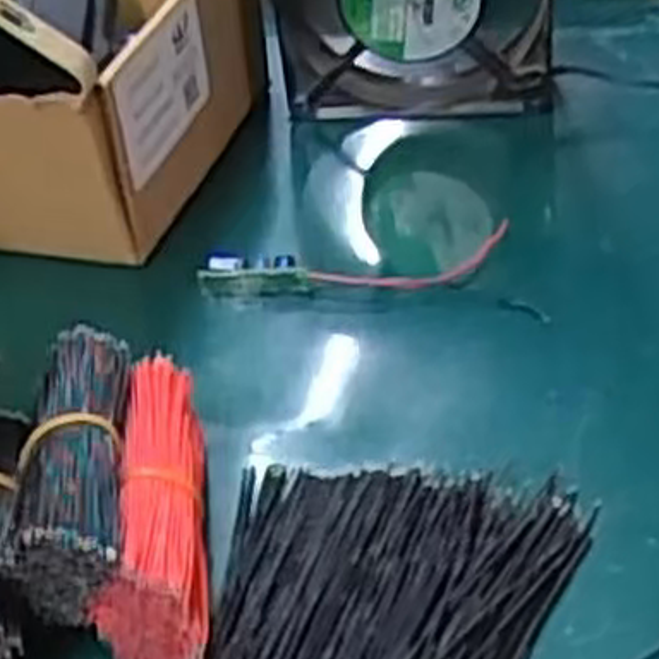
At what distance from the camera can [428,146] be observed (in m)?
0.596

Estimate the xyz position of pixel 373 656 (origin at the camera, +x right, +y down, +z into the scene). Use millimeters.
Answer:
(11, 86, 346)

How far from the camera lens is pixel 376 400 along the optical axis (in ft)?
1.450

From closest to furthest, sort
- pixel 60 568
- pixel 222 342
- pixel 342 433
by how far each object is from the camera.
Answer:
pixel 60 568 < pixel 342 433 < pixel 222 342

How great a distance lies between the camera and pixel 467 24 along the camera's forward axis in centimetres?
55.3

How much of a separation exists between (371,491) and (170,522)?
0.208ft

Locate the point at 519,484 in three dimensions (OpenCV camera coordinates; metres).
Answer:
(0.057, 0.047, 0.397)

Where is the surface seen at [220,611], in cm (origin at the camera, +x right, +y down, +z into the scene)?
(-3.1, 8.1, 37.4)

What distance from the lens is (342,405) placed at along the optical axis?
44.0 cm

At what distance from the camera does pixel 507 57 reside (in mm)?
573

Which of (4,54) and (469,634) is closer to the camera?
(469,634)

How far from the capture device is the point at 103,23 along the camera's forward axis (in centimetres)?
58.2

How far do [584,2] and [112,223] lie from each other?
29.5 centimetres

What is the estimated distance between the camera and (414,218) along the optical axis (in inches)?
24.28

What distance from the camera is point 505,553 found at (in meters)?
0.374

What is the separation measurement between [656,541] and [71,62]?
0.830ft

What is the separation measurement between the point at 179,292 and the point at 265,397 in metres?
0.077

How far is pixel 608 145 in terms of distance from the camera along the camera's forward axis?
1.835 ft

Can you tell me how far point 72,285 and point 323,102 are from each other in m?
0.148

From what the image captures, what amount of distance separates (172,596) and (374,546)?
64mm

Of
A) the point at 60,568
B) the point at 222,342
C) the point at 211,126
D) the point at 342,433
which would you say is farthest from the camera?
the point at 211,126

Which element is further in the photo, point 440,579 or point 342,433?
point 342,433
